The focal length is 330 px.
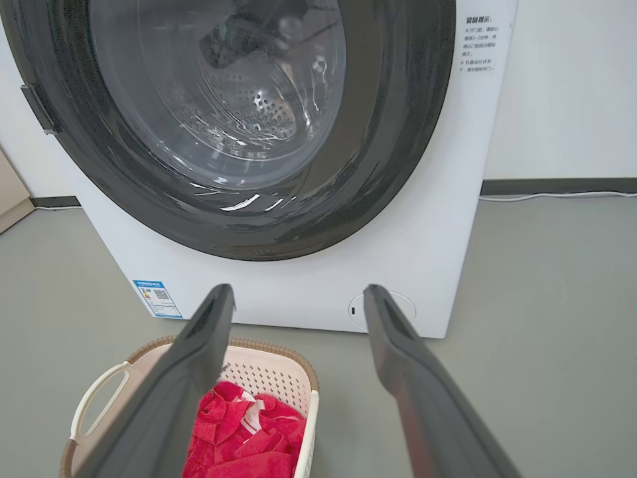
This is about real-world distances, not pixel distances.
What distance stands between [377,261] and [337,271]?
67 mm

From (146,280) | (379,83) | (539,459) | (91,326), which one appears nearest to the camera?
(379,83)

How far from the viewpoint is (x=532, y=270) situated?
751mm

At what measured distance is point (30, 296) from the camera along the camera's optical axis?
2.864 ft

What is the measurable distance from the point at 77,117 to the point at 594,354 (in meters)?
0.881

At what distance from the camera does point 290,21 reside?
371 mm

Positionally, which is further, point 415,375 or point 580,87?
point 580,87

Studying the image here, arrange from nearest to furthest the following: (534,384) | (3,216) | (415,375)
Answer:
1. (415,375)
2. (534,384)
3. (3,216)

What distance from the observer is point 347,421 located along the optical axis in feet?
1.662

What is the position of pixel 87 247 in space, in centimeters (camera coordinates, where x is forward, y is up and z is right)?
(105.9, -2.9, -79.7)

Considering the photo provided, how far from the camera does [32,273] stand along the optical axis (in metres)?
0.966

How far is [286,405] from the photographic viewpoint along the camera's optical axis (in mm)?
496

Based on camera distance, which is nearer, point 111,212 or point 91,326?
point 111,212

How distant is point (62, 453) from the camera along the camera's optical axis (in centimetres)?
49.1

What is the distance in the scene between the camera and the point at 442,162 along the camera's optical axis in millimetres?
411

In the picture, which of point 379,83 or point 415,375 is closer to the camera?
point 415,375

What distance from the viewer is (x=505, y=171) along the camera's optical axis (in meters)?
1.005

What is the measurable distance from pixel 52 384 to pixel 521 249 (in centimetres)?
110.4

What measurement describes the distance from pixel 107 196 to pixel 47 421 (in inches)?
17.81

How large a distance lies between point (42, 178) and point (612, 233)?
6.348 feet

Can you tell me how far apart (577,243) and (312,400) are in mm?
776

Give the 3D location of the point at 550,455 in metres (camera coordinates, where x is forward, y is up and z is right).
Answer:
(0.441, -0.301, 0.324)

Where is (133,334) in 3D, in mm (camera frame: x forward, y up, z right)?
(712, -221, -433)
